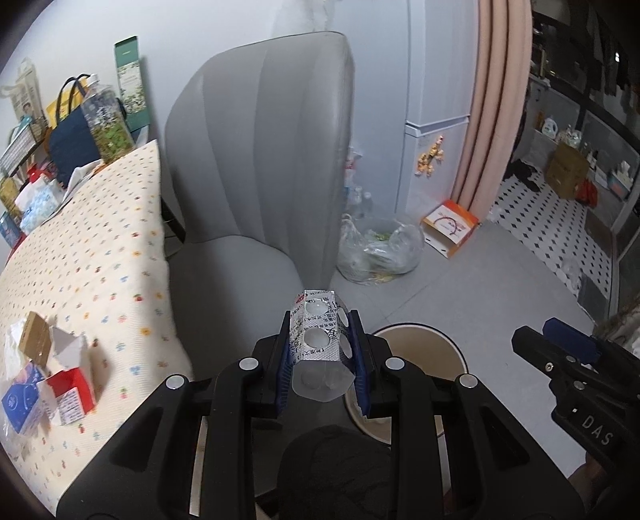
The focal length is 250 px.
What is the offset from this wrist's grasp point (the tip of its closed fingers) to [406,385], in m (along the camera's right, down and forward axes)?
(0.027, 0.005, -0.067)

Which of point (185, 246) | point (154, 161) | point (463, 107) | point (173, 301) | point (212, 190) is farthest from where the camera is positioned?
point (463, 107)

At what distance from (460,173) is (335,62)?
106.3cm

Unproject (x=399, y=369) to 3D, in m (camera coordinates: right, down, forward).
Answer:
(0.026, 0.037, 0.072)

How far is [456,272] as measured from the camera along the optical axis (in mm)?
1001

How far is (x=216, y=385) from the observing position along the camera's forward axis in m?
0.063

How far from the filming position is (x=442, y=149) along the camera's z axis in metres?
0.840

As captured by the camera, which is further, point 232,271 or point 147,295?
point 232,271

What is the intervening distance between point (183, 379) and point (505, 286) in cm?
126.0

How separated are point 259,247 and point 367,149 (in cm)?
64.4

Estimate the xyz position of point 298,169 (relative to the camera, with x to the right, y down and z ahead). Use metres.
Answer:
(-0.033, -0.136, 0.369)

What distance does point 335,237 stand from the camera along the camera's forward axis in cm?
37.0

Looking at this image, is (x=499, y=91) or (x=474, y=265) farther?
(x=474, y=265)

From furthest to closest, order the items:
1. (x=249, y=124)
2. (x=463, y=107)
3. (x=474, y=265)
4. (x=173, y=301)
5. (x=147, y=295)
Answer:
(x=474, y=265)
(x=463, y=107)
(x=173, y=301)
(x=249, y=124)
(x=147, y=295)

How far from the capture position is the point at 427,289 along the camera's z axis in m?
0.962

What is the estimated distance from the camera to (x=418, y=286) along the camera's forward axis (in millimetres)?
977

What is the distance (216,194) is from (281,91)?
0.301m

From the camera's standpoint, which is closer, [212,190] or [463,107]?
[212,190]

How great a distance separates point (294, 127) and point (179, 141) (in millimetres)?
306

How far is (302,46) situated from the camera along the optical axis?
0.961ft

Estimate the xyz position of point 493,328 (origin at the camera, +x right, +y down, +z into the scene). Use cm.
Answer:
(72.3, 30.1, 80.3)

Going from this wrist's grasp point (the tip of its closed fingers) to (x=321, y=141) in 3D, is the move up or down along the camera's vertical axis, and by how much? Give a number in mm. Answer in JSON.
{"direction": "up", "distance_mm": 180}

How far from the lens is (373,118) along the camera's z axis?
812mm

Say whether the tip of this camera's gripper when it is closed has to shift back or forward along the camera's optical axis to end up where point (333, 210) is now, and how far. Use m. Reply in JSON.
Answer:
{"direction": "forward", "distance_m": 0.205}

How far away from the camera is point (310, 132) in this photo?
312 millimetres

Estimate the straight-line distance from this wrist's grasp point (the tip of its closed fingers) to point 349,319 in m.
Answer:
0.027

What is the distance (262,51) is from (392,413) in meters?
0.562
